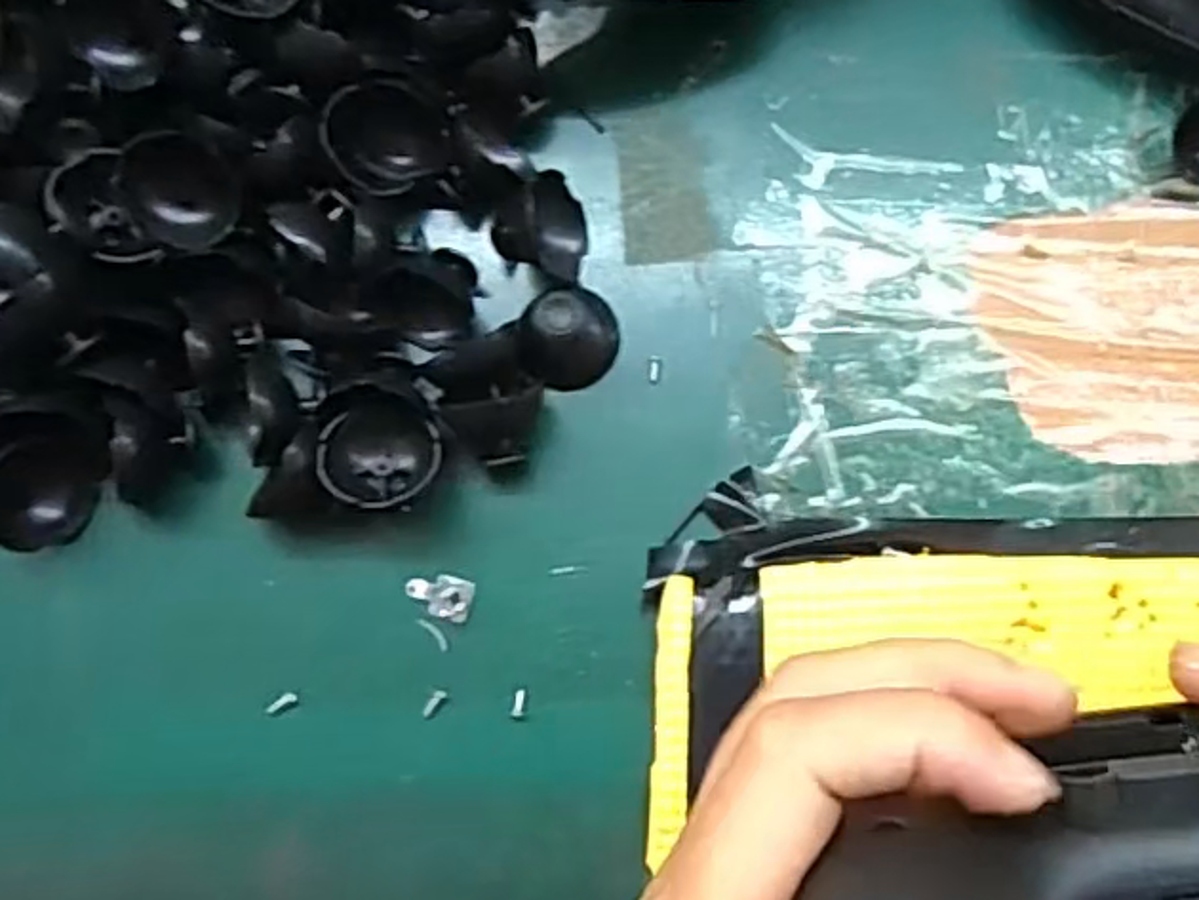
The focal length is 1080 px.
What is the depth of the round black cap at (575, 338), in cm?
27.2
